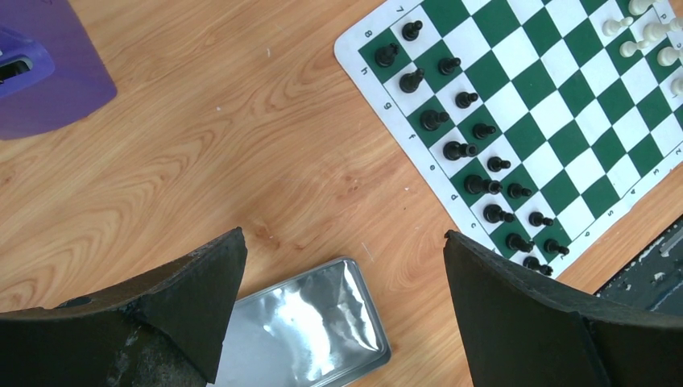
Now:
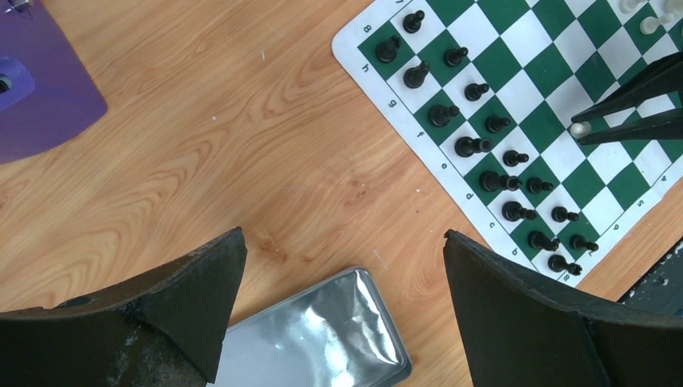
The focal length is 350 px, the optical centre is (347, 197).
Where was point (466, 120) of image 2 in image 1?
[455, 126]
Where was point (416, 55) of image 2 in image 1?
[412, 61]
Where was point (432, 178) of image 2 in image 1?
[420, 178]
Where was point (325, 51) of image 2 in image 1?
[328, 52]
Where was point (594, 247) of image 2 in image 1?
[566, 251]
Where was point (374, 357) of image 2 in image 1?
[355, 343]
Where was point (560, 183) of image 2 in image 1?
[539, 190]
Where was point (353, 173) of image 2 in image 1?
[346, 169]
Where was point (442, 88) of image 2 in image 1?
[435, 94]
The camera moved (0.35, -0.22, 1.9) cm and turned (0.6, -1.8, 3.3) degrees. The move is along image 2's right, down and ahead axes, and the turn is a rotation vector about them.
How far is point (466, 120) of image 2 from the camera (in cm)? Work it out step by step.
In image 1: (455, 126)
Lens distortion: small
Corrected for the turn = (455, 126) rotated by (-0.6, 1.8, -3.3) degrees = (463, 123)
Parallax in x = 463 - 466 = -3 px, too small to triangulate
Depth by eye ~ 31.7 cm
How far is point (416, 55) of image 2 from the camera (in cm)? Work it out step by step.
In image 1: (412, 61)
Lens distortion: small
Corrected for the turn = (412, 61) rotated by (-0.6, 1.8, -3.3) degrees = (415, 61)
Parallax in y = 61 - 55 = 6 px, too small to triangulate
Depth by eye ~ 30.3 cm
